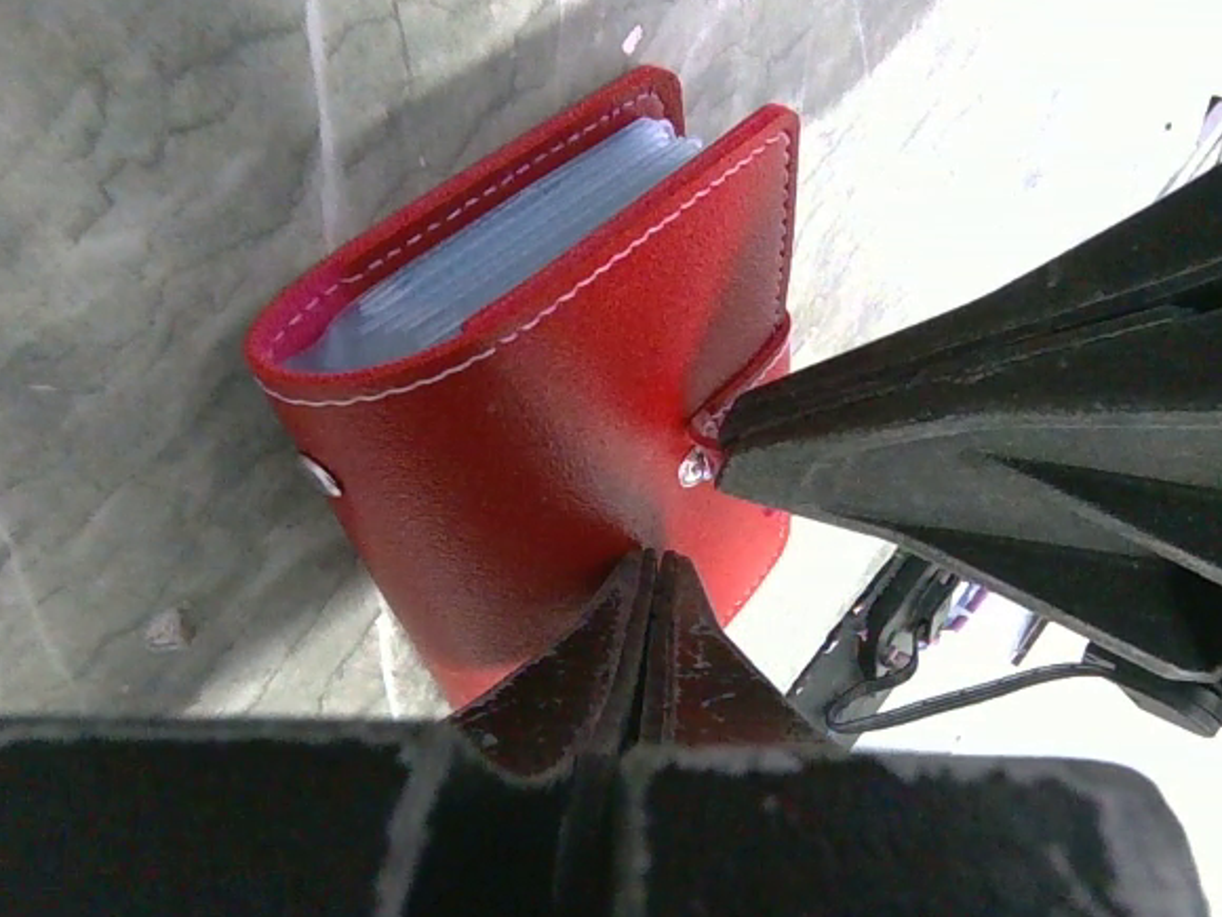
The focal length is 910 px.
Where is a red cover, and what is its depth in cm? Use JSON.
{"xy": [498, 445], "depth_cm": 10.8}
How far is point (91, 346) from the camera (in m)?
0.089
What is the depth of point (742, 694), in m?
0.087
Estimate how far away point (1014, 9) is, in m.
0.224
